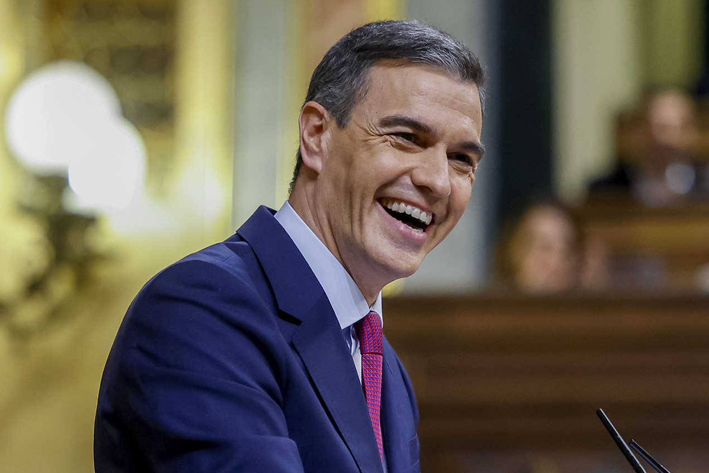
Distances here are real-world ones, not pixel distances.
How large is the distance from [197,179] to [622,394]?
2.84m

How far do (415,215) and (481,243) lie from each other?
8234 millimetres

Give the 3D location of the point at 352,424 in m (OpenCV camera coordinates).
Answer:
(0.00, 0.23, 2.25)

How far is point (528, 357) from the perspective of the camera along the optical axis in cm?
613

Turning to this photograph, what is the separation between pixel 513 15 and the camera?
1170 cm

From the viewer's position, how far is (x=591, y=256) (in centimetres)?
940

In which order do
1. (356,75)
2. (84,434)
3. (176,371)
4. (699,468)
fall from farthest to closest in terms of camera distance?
(84,434) > (699,468) > (356,75) > (176,371)

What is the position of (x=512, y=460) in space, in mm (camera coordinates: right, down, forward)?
(502, 712, 5899)

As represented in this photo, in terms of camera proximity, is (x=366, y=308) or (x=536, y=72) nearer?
(x=366, y=308)

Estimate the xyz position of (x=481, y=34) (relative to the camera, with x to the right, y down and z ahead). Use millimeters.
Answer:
(735, -1165, 10737)

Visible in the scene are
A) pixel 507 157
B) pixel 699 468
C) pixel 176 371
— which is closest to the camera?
pixel 176 371

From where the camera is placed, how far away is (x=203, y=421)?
6.48 ft

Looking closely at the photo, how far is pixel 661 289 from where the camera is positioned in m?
6.17

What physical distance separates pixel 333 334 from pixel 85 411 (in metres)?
5.94

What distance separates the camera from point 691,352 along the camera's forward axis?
19.8 feet

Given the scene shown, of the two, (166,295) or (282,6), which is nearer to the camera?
(166,295)

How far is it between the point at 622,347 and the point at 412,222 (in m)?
3.68

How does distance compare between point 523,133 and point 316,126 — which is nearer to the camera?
point 316,126

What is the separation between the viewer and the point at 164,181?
8226 millimetres

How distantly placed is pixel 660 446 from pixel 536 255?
9.07 feet

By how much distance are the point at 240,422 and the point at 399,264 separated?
0.51m

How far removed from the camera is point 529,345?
615 centimetres

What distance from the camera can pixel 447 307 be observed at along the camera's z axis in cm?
625
